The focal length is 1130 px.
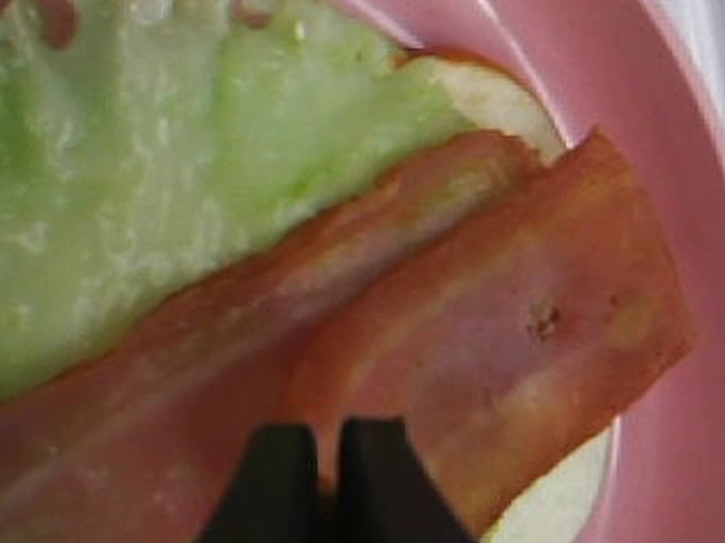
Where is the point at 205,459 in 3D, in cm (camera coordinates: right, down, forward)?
(-2.1, 2.5, 15.6)

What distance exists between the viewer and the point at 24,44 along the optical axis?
15.0 centimetres

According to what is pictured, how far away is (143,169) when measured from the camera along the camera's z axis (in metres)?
0.157

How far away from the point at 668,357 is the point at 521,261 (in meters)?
0.034

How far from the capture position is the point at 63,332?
0.497 feet

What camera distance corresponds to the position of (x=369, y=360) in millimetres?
166

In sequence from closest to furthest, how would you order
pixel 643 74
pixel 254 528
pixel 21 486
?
pixel 254 528
pixel 21 486
pixel 643 74

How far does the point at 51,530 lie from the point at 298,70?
0.074 meters

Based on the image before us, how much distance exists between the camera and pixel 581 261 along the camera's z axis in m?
0.184

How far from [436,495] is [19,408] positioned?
6.8 cm

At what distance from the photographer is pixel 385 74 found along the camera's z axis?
17.7cm

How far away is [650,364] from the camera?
0.627 ft

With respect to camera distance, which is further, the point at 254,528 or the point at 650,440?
the point at 650,440

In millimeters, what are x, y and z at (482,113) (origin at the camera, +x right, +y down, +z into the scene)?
(20, -26, 188)

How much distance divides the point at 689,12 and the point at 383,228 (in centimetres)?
11.1

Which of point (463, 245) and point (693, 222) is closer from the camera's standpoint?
point (463, 245)

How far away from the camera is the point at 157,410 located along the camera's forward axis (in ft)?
0.503

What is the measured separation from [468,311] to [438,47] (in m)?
0.050

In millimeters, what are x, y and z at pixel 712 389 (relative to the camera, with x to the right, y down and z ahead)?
(64, 22, 214)

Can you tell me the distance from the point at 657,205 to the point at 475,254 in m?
0.051

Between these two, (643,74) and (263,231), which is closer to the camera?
(263,231)

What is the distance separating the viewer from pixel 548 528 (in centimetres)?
20.1

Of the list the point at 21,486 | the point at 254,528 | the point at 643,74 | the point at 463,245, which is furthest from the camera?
the point at 643,74
